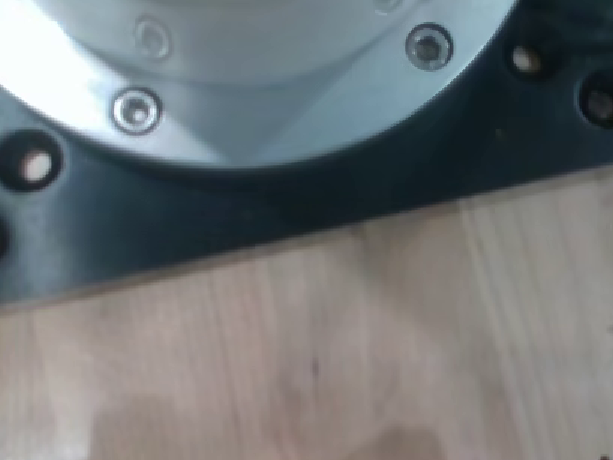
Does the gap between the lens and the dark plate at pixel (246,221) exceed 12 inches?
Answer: no
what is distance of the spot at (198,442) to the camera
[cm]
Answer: 17.7 centimeters
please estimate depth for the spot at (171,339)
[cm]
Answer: 17.9 centimeters
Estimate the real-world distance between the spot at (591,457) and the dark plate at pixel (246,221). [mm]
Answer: 82 millimeters
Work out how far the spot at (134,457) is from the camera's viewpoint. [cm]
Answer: 17.6 centimeters
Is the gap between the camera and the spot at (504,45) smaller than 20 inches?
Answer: yes
